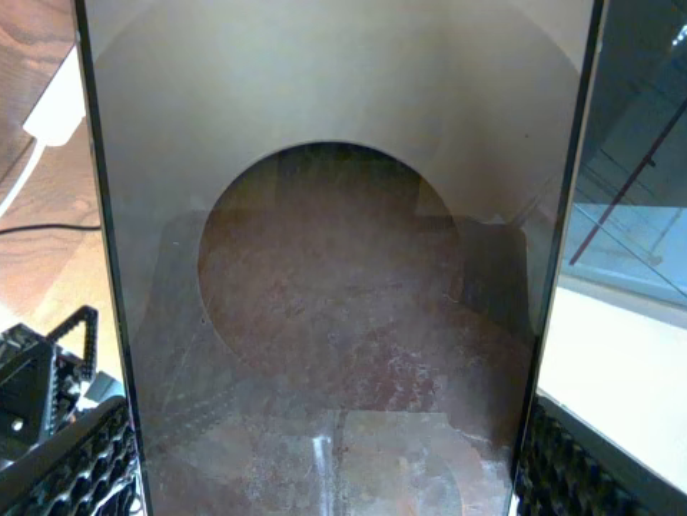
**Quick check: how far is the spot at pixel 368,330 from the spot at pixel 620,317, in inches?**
~73.8 inches

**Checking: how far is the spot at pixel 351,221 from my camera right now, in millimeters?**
82 millimeters.

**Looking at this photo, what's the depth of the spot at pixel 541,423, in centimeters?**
About 9.0 centimeters.

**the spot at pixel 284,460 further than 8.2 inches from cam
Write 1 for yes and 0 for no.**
0

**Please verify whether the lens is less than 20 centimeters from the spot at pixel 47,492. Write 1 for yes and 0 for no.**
1

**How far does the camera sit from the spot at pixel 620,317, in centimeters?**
The depth is 167.2 centimeters.

